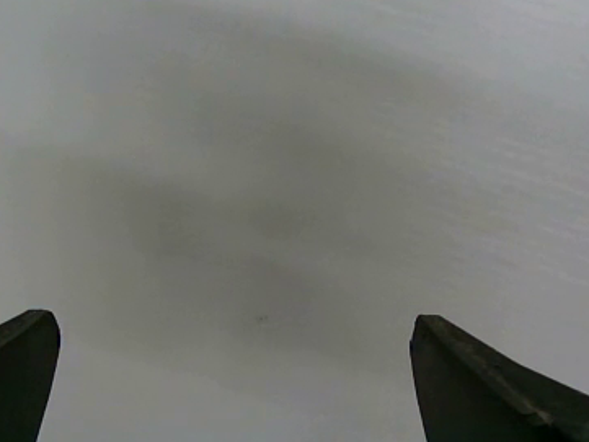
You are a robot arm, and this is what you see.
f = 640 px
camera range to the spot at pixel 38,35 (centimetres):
24
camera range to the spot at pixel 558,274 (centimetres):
25
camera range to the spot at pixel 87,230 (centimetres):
27
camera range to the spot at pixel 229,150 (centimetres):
24
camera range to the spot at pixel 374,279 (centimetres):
26
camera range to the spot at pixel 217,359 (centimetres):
29
